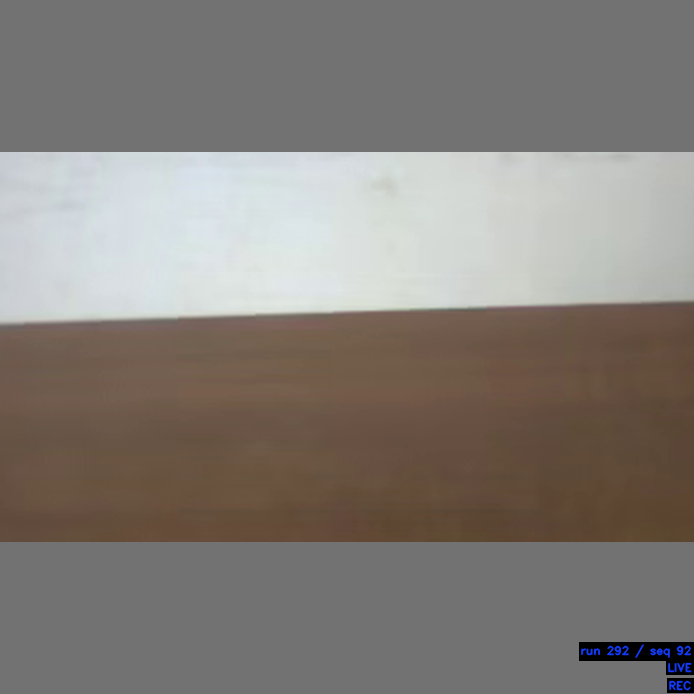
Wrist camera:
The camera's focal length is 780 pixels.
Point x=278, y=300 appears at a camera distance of 64.9 cm.
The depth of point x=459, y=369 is 53.0 cm.
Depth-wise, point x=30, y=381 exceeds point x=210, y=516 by 18.0 cm.
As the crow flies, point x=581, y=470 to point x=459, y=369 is 14.3 cm.
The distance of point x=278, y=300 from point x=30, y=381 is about 18.7 cm.
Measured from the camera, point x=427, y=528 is 37.9 cm away.
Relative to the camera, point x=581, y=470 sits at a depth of 40.6 cm.
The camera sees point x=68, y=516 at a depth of 43.3 cm.
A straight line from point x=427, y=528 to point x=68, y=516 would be 19.1 cm long.
